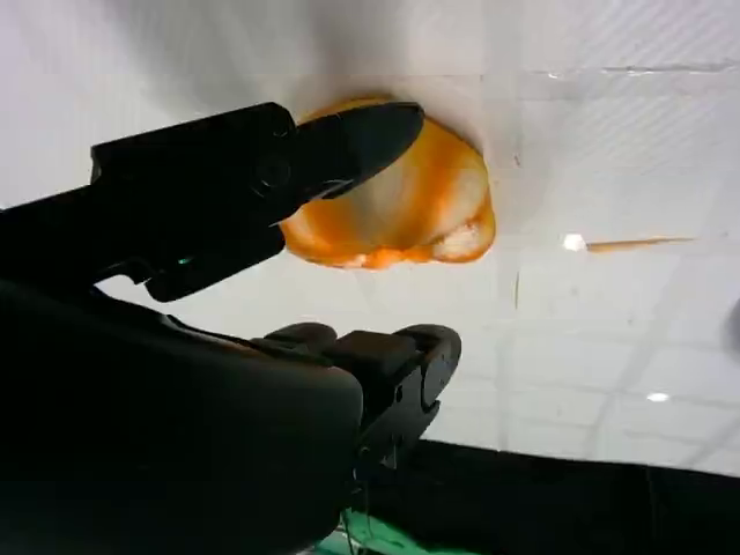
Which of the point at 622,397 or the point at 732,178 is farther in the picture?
the point at 622,397

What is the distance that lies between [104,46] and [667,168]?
0.795 ft

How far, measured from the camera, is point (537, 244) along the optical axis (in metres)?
0.232

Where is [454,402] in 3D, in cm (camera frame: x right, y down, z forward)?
(8.2, 11.7, 43.7)

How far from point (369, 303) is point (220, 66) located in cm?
17.8

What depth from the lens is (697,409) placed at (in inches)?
13.42

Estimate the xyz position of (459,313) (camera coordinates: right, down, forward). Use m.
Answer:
(0.060, 0.021, 0.304)

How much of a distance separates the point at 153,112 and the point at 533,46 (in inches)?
6.80

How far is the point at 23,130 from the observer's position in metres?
0.253

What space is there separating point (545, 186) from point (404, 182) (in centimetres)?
6.7

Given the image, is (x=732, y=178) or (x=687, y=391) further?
(x=687, y=391)

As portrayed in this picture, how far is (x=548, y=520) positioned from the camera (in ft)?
2.080

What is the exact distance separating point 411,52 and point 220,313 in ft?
0.943

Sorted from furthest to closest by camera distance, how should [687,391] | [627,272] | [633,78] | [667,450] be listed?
[667,450], [687,391], [627,272], [633,78]

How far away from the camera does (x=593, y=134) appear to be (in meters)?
0.176

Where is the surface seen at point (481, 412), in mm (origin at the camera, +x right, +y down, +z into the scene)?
(108, 127, 441)

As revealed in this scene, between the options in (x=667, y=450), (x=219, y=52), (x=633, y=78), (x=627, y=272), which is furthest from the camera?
(x=667, y=450)

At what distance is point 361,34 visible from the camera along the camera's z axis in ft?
0.539

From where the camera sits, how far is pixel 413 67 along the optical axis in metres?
0.170

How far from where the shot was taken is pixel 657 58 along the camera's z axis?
14.9cm

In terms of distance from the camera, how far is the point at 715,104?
0.156 metres

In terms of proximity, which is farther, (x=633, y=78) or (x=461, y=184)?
(x=461, y=184)

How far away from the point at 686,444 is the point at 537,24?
40.7 cm
